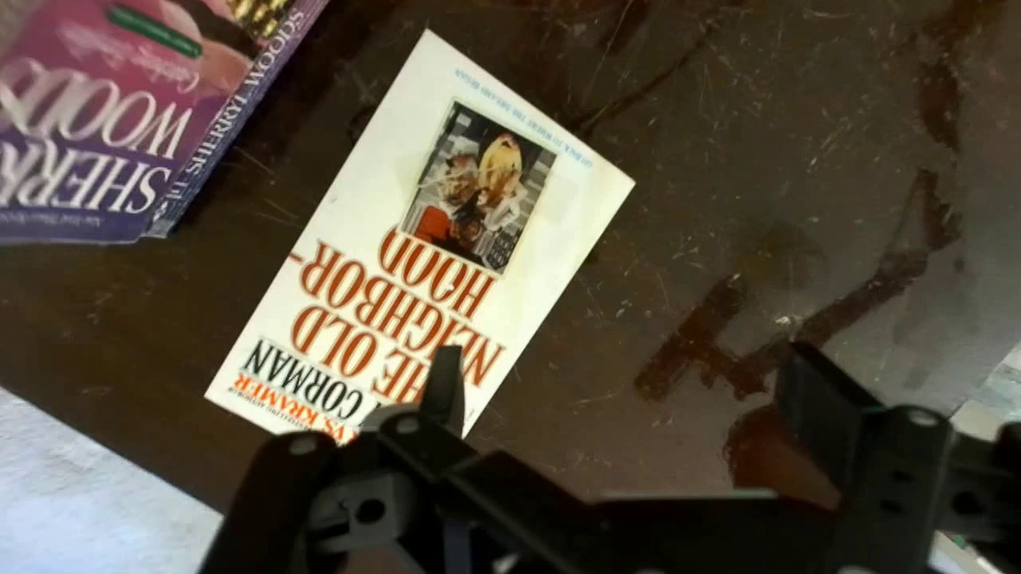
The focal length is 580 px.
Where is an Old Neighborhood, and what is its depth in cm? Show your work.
Pixel: (415, 240)
Edge pixels: (314, 213), (526, 343)
Size in the image = √((526 - 314)² + (343 - 213)²) = 249 px
Physical size ≈ 11.2 cm
Distance from the camera = focal length · physical size / size in the image = 580 · 11.2 / 249 = 26.1 cm
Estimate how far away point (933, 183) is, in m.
0.290
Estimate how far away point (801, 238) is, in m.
0.289
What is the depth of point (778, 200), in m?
0.282
